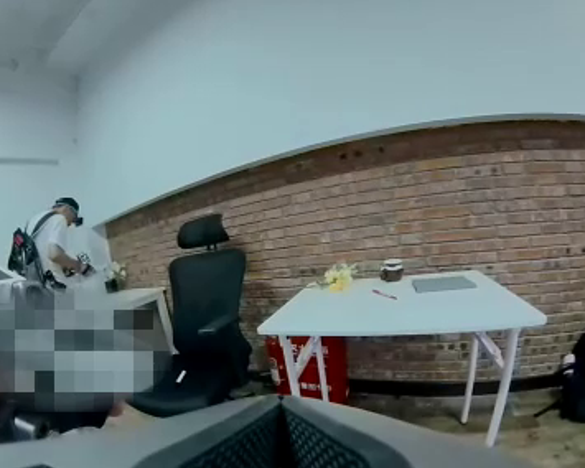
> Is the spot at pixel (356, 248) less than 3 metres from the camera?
yes
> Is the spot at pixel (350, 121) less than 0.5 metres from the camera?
no
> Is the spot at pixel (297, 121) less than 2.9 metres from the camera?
yes
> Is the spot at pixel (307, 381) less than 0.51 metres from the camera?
no
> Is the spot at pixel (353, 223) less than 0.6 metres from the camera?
no
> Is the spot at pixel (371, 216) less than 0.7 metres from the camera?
no
